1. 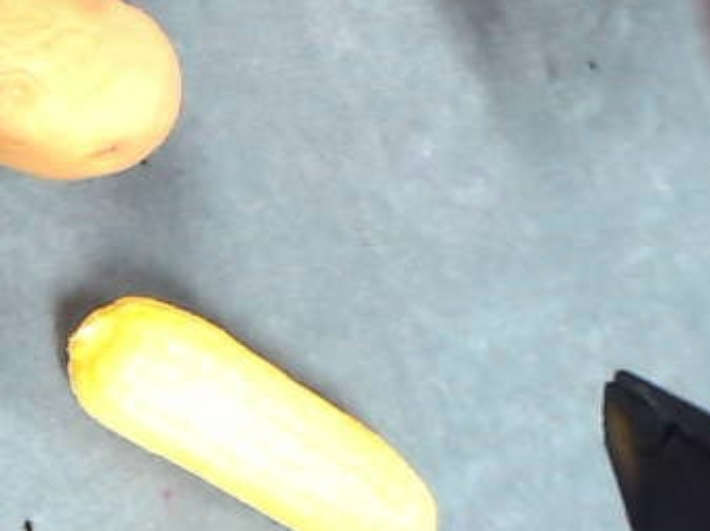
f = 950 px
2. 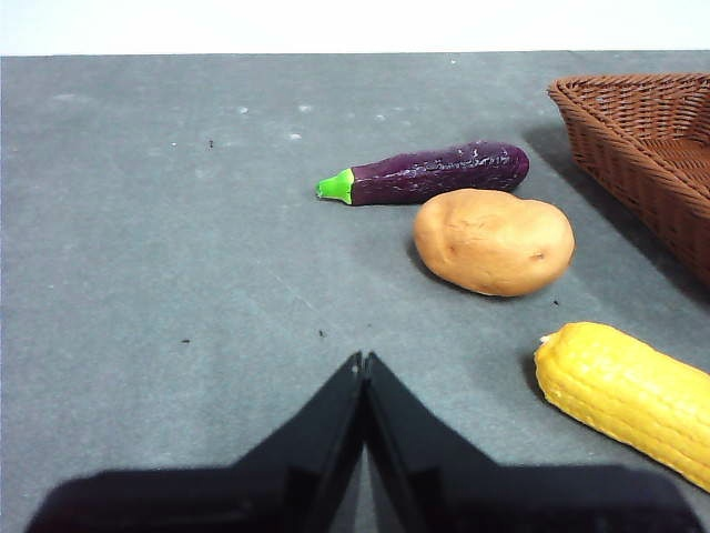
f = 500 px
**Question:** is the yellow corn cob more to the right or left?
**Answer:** right

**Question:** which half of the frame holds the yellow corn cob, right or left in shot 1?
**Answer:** left

